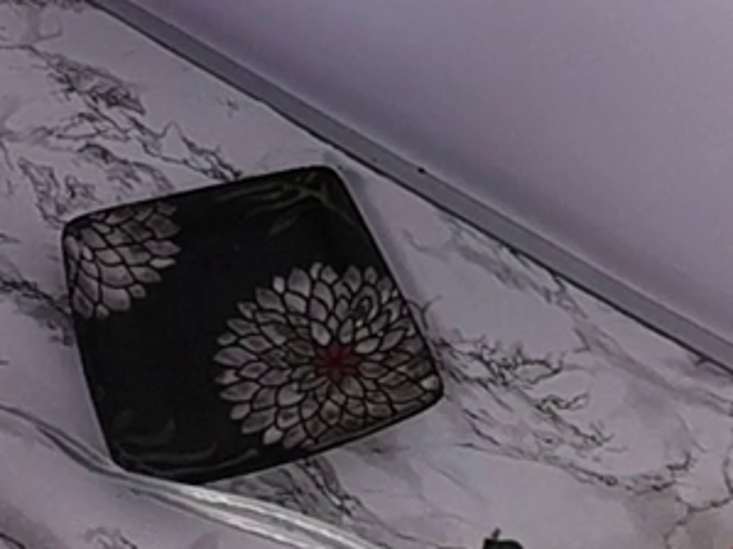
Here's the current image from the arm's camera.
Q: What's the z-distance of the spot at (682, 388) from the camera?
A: Around 52.7 centimeters.
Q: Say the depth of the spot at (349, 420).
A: The camera is 47.4 centimeters from the spot at (349, 420).
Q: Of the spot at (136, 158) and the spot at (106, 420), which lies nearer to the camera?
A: The spot at (106, 420), by the look of it.
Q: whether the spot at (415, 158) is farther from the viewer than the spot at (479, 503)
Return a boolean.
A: True
